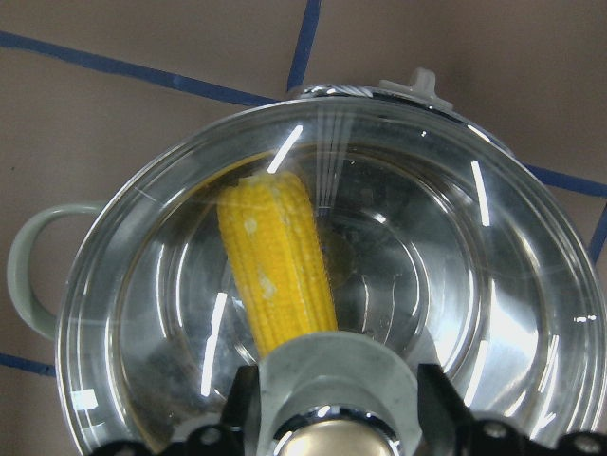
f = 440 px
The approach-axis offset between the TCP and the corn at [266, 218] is 7 centimetres.
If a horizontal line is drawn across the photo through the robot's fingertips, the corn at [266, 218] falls above it.
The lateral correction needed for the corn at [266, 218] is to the left.
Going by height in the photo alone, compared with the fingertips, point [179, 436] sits lower.
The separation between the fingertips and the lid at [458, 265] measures 14 centimetres.
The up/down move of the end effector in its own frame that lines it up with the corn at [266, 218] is 6 centimetres up.
